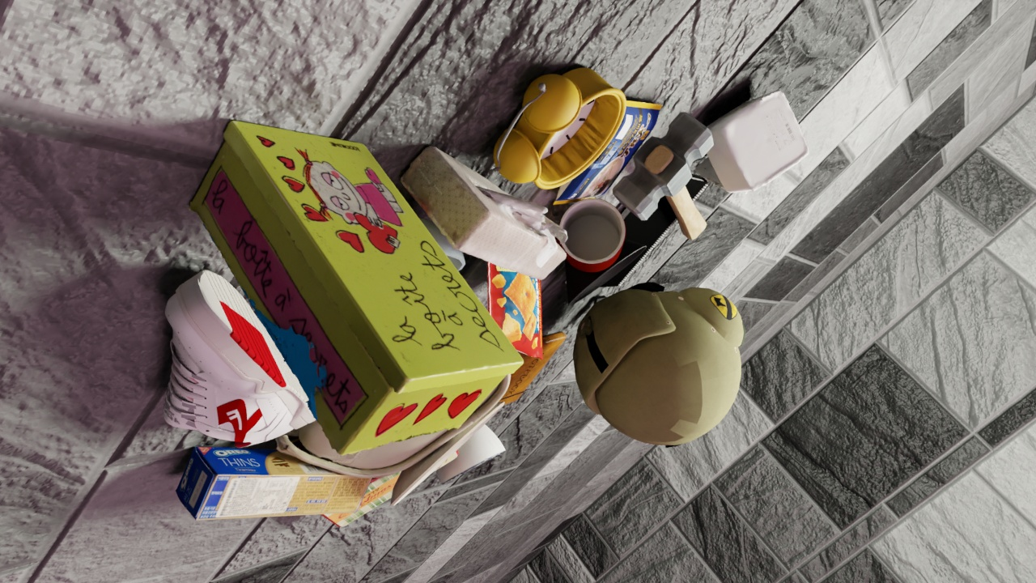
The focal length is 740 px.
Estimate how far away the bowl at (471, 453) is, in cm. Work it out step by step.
Edges: (437, 477), (497, 436)
Real span ≈ 11.5 cm
Span in pixels = √((497 − 437)² + (477 − 436)²) = 73 px
Distance = focal length × real span / span in pixels = 740 × 11.5 / 73 = 116.6 cm
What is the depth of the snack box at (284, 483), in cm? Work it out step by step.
Edges: (179, 483), (370, 483)
Real span ≈ 20.8 cm
Span in pixels = 370 − 179 = 191 px
Distance = focal length × real span / span in pixels = 740 × 20.8 / 191 = 80.6 cm
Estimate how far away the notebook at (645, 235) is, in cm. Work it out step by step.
Edges: (575, 295), (698, 175)
Real span ≈ 24.0 cm
Span in pixels = √((698 − 575)² + (295 − 175)²) = 172 px
Distance = focal length × real span / span in pixels = 740 × 24.0 / 172 = 103.3 cm
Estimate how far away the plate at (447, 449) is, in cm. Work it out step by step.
Edges: (393, 488), (500, 408)
Real span ≈ 16.8 cm
Span in pixels = √((500 − 393)² + (488 − 408)²) = 134 px
Distance = focal length × real span / span in pixels = 740 × 16.8 / 134 = 92.8 cm
